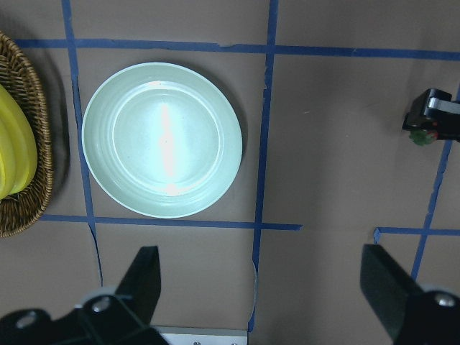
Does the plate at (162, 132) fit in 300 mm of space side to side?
yes
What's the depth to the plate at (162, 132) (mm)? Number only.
428
